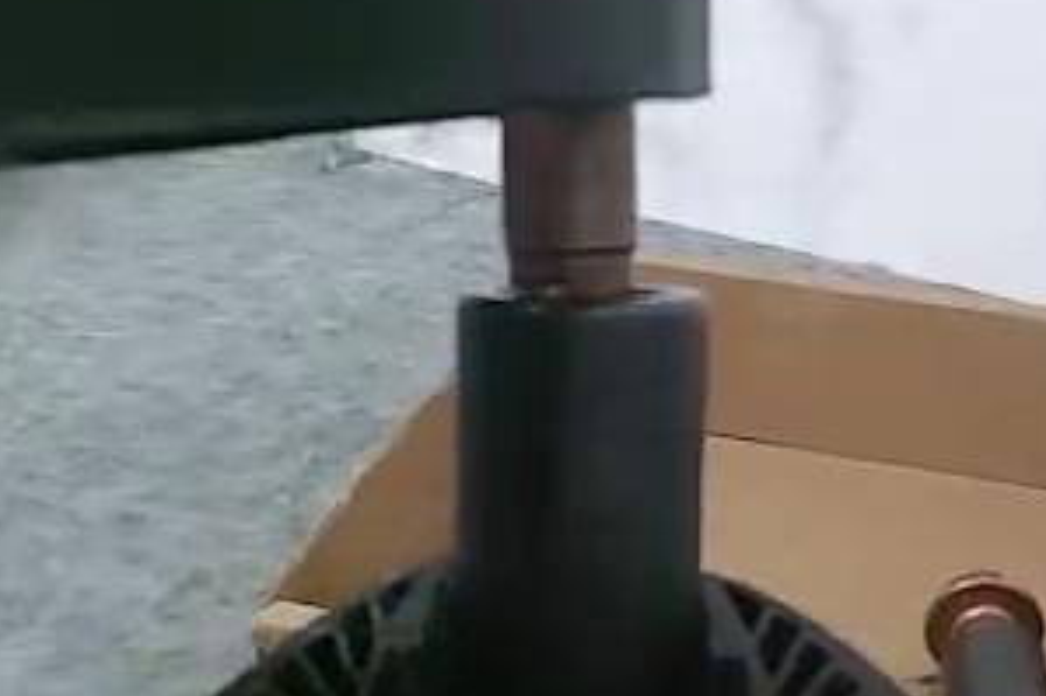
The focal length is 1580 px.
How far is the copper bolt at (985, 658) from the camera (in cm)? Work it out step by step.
Actual size ≈ 1.8 cm
Opposite edges: (940, 666), (1044, 649)
Size in pixels = sqrt((1044 - 940)^2 + (666 - 649)^2) = 105 px
Depth = focal length * actual size / size in pixels = 1580 * 1.8 / 105 = 27.1 cm
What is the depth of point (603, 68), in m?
0.10
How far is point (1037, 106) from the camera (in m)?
0.46
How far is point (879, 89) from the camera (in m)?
0.48
